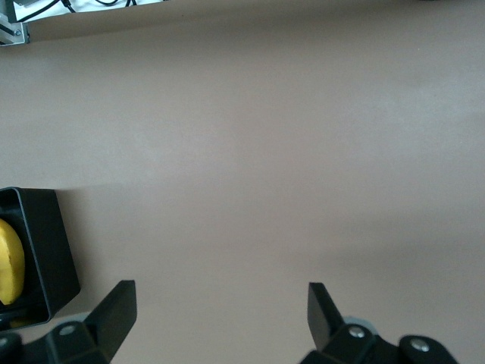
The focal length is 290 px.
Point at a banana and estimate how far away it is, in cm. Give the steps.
Location: (12, 262)
Edges: (12, 228), (12, 302)
Span in the image = 302 - 228 = 74 px
Real span ≈ 13.9 cm
Depth = focal length × real span / span in the image = 290 × 13.9 / 74 = 54.5 cm
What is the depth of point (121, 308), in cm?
13.2
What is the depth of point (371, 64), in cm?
55.8
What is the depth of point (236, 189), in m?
0.578
